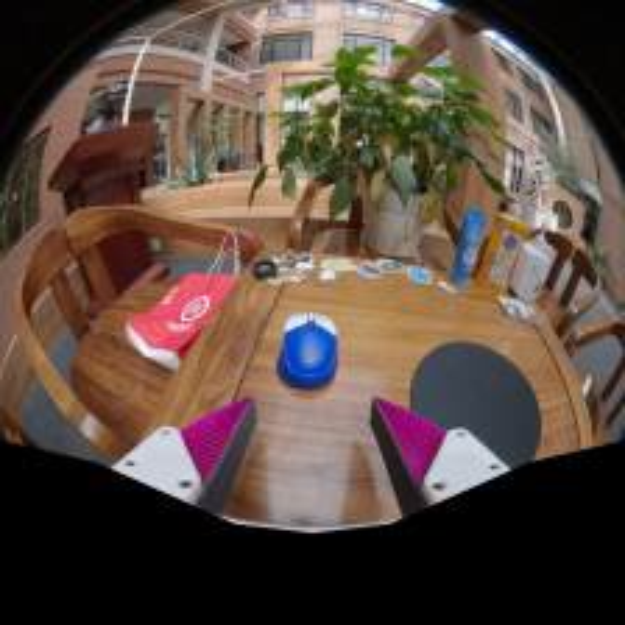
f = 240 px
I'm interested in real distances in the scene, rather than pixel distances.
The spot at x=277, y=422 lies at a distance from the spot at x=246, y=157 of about 743 centimetres.
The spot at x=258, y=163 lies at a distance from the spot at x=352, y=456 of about 709 centimetres.
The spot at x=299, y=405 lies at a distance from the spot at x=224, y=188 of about 203 centimetres.
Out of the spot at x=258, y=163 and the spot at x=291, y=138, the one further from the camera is the spot at x=258, y=163.
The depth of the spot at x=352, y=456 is 19 centimetres.
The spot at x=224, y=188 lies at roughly 176 centimetres from the camera.
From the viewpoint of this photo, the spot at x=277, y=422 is 21 centimetres away.
